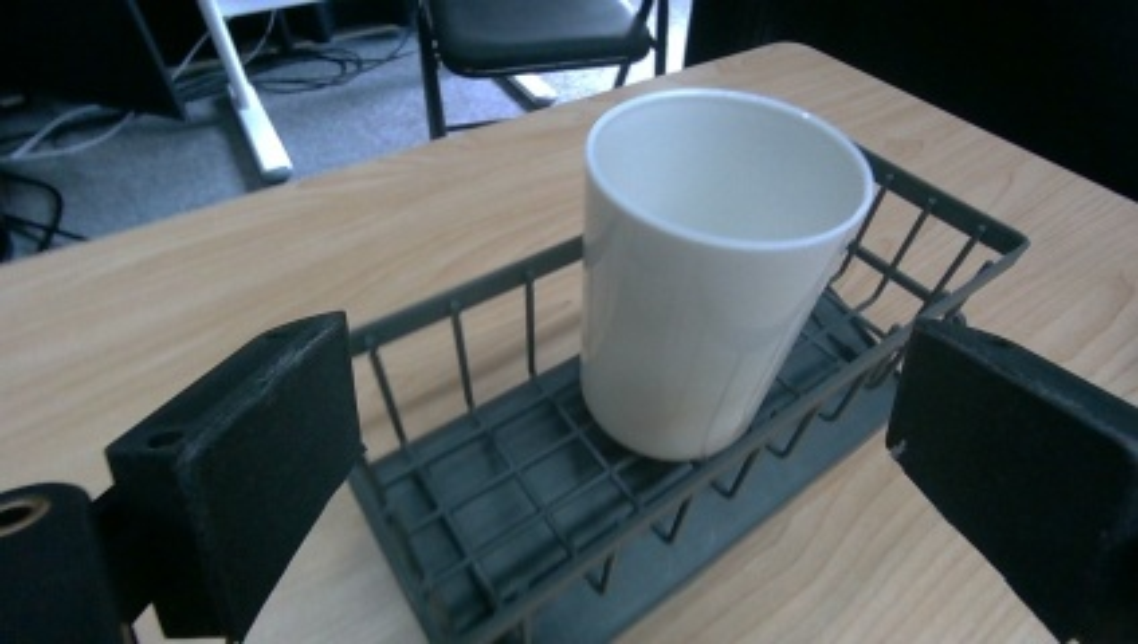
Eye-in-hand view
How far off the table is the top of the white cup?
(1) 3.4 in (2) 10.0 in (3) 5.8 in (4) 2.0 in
(3)
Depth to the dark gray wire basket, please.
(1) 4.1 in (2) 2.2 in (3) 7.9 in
(3)
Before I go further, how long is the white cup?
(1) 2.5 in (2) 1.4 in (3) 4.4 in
(3)
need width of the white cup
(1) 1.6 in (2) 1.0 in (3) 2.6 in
(3)
